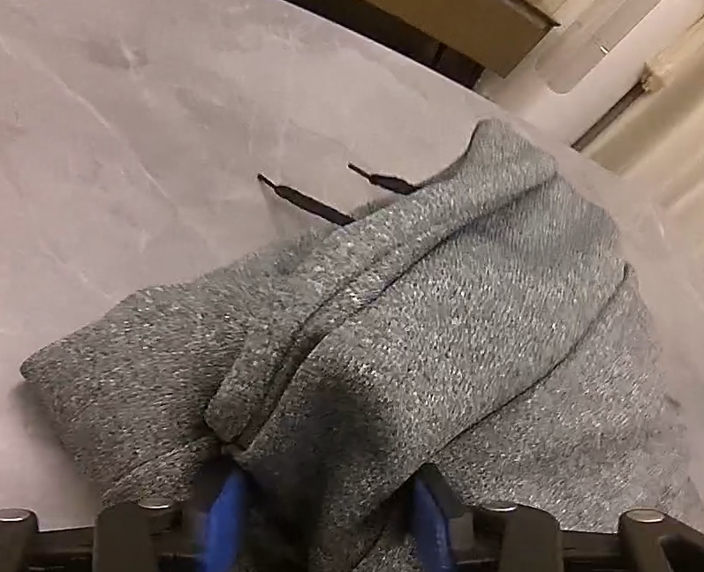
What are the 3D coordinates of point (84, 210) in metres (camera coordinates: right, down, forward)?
(-0.091, -0.027, 0.212)

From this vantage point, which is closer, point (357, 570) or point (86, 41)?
point (357, 570)

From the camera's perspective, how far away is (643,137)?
6.585 ft

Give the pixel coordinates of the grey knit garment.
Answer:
(422, 327)

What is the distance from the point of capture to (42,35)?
9.91 inches

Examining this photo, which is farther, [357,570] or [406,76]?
[406,76]

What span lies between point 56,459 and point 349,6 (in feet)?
5.464

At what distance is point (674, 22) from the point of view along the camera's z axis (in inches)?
68.17

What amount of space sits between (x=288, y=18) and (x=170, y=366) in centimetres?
32.2

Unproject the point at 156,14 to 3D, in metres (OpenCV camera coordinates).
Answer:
(-0.101, -0.144, 0.316)

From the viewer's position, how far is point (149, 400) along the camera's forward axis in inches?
5.92

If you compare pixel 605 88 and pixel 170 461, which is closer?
pixel 170 461

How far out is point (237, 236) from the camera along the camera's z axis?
0.826 feet

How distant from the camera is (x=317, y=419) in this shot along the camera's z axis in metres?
0.141

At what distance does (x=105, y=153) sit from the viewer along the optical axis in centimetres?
23.5

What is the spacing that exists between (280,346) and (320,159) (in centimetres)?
19.3

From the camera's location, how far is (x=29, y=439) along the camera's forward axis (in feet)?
0.499

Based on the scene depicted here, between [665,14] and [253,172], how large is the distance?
6.200 ft
